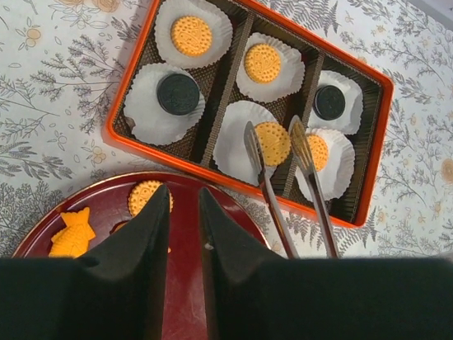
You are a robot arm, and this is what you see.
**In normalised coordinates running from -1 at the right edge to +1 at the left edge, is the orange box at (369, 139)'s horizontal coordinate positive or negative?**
negative

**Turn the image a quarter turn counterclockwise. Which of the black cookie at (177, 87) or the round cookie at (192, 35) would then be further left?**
the round cookie

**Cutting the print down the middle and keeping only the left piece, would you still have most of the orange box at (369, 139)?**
no

